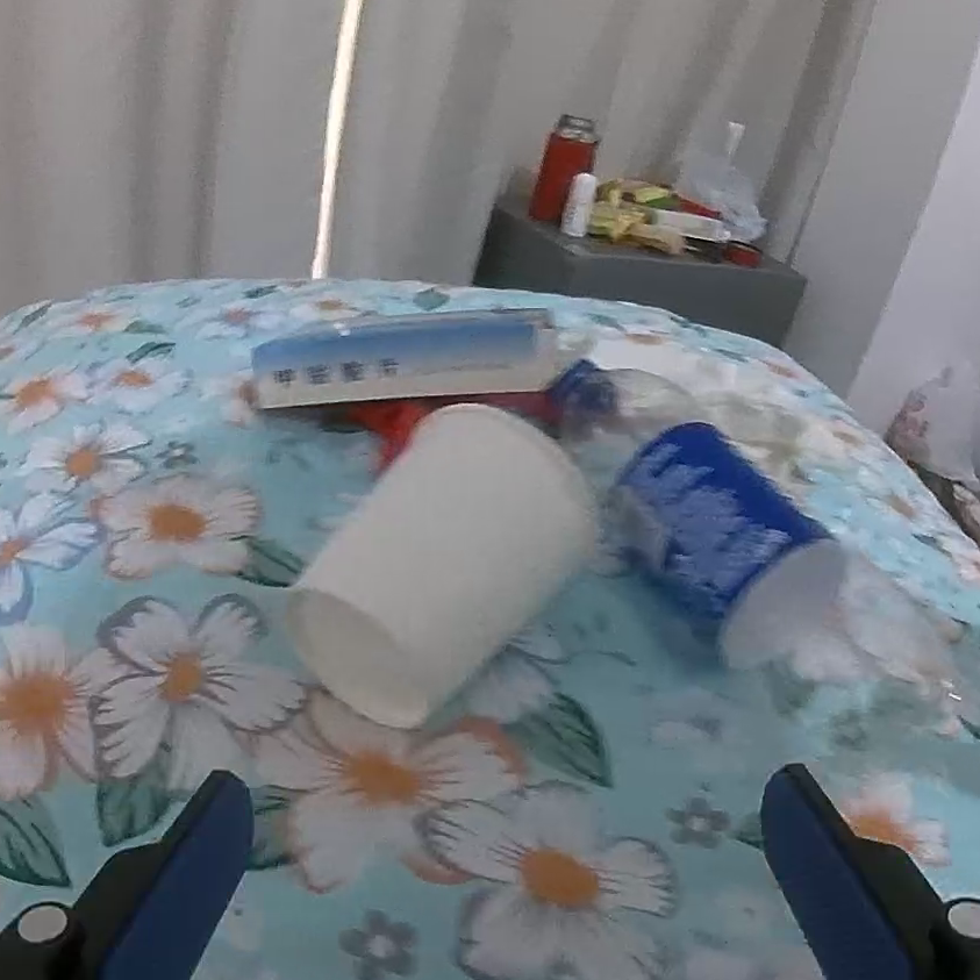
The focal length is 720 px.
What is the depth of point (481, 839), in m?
0.18
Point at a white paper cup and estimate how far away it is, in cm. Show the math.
Location: (477, 524)
Endpoints: (336, 696), (547, 438)
Apparent size = √((547 - 336)² + (696 - 438)²) = 333 px
True size ≈ 9.9 cm
Depth = focal length · true size / apparent size = 720 · 9.9 / 333 = 21.4 cm
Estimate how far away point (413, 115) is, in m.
0.90
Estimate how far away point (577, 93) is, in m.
1.07
